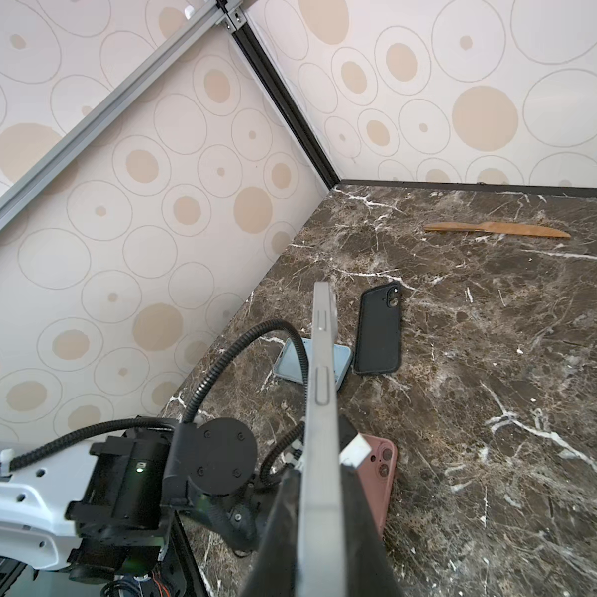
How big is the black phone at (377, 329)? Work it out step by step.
True size: about 14.6 cm
Edge pixels: (377, 286), (377, 374)
Size in pixels = 374 - 286 = 88 px
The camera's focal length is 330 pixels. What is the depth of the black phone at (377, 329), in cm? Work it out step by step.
Depth = focal length * true size / size in pixels = 330 * 14.6 / 88 = 54.8 cm
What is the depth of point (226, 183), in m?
0.761
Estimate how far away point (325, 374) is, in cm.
10.9
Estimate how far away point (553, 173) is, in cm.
51.5
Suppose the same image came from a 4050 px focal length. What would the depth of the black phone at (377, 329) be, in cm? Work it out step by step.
Depth = focal length * true size / size in pixels = 4050 * 14.6 / 88 = 671.9 cm
